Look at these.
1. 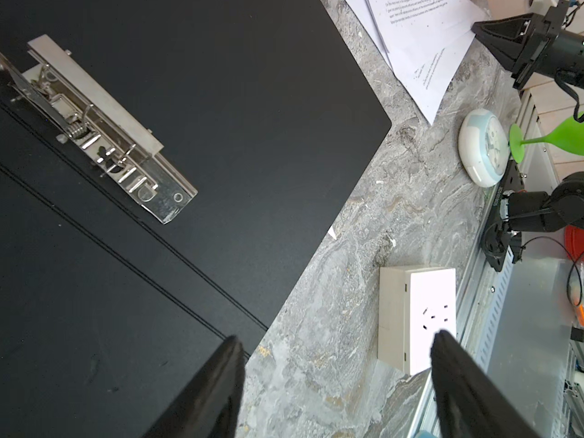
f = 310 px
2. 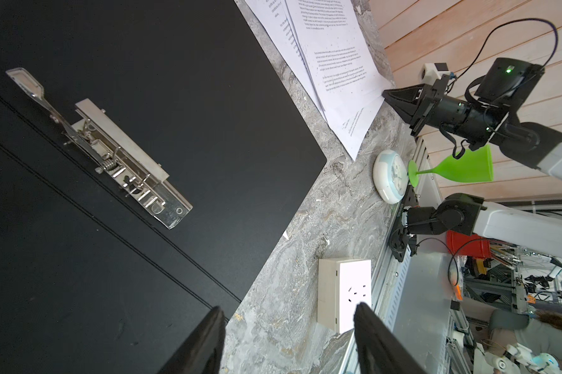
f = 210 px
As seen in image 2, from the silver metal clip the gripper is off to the right.
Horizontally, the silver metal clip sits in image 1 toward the left.
